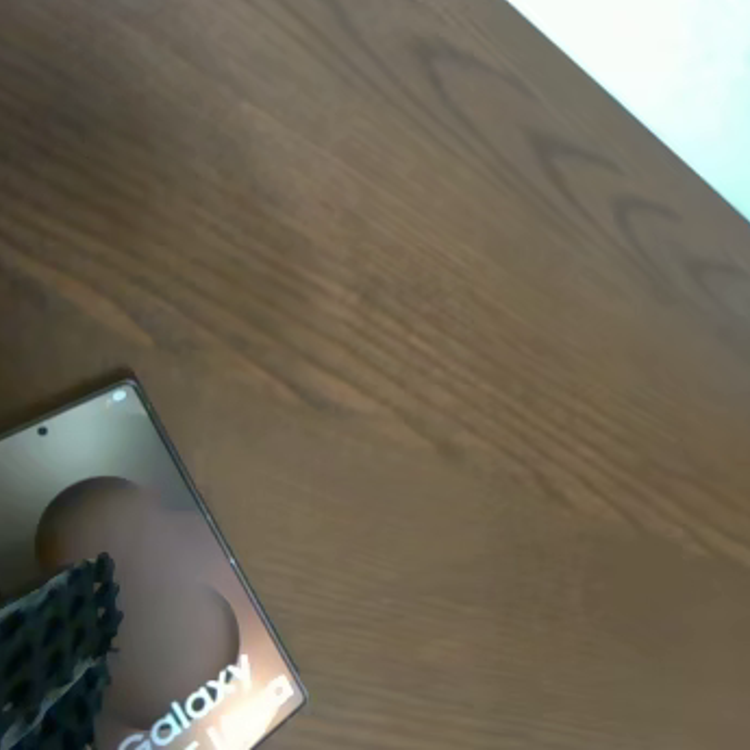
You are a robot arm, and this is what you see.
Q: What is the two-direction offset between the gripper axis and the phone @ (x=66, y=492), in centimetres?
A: Left by 15.8 cm, then down by 9.1 cm
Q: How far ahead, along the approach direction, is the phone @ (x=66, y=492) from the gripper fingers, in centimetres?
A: Roughly 14.7 cm
